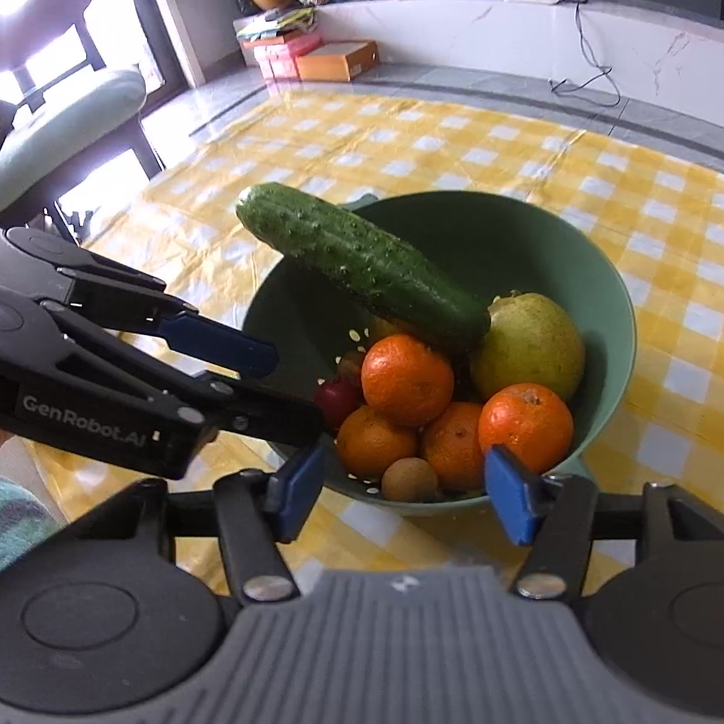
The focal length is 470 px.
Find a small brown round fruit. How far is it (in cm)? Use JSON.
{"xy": [407, 481], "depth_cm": 21.6}
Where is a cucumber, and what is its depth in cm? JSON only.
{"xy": [390, 280], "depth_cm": 21.7}
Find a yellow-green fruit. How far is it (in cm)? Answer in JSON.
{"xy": [531, 341], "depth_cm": 22.2}
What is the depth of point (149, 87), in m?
2.132
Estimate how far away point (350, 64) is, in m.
1.686
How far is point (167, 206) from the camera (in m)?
0.497
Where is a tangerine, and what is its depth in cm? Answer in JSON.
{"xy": [528, 419], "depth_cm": 19.1}
